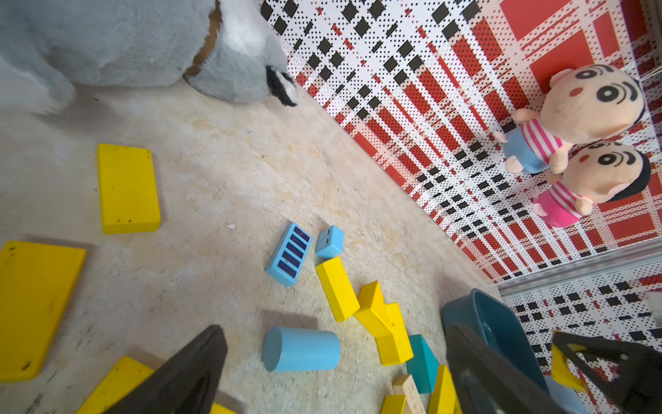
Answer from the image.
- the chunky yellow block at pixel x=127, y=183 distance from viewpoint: 166 mm
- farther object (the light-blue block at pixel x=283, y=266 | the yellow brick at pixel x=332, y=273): the yellow brick
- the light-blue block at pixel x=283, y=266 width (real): 31 mm
